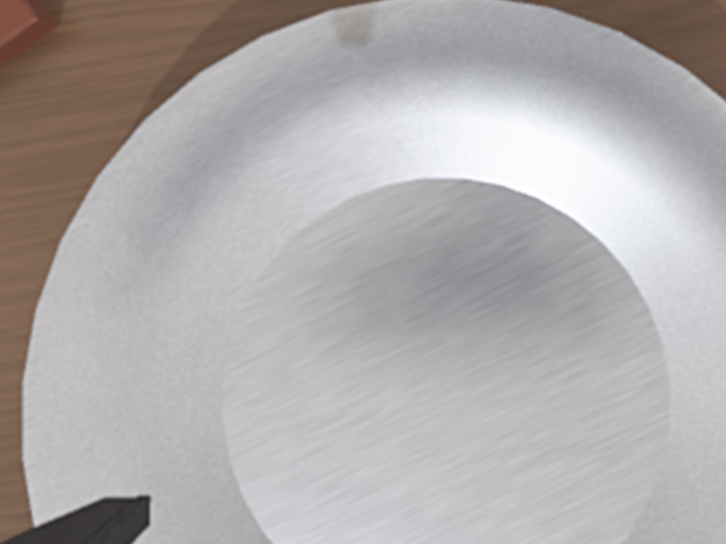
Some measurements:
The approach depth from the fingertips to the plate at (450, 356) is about 9.3 cm.
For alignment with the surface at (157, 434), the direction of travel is left.
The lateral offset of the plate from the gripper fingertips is 0.5 cm left.
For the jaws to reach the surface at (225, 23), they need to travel 7.0 cm left, 10.3 cm up and 9.7 cm forward.
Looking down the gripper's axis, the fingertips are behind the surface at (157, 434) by 8.7 cm.
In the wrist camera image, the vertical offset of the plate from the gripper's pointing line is 0.8 cm up.
